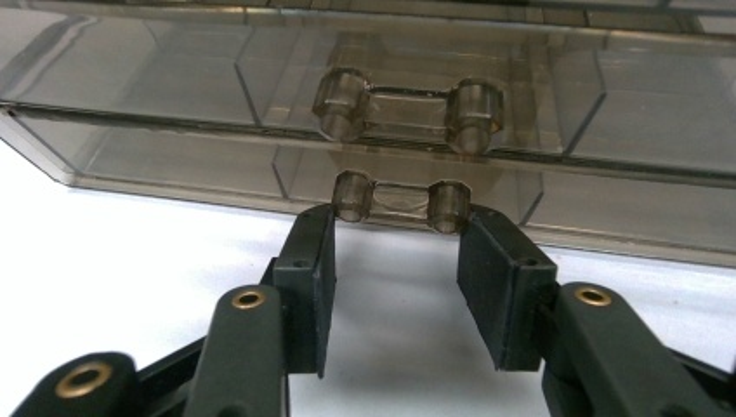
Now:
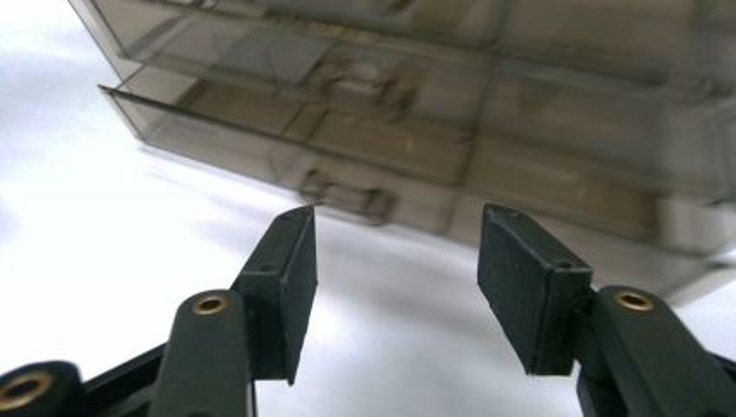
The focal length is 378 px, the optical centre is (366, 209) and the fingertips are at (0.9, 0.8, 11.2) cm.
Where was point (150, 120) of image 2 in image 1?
[81, 143]
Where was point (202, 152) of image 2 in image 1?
[164, 174]
